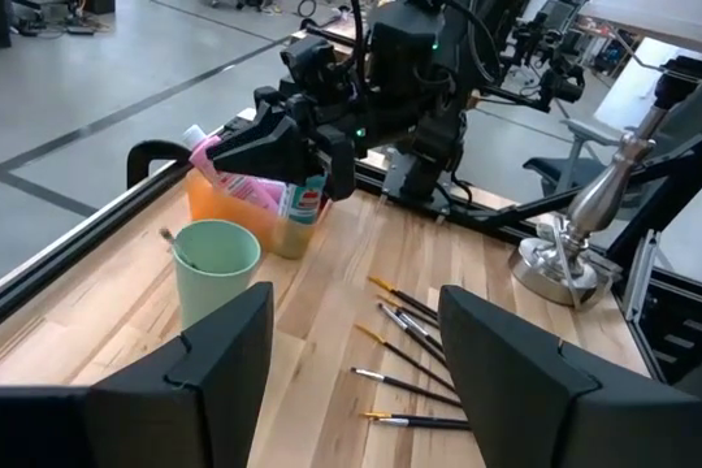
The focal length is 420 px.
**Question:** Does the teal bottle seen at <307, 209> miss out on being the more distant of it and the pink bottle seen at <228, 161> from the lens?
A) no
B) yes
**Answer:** A)

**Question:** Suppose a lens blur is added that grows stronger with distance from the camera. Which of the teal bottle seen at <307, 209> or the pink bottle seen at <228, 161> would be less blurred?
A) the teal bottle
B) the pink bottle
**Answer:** B)

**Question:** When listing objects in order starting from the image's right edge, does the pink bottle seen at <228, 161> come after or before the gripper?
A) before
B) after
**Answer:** B)

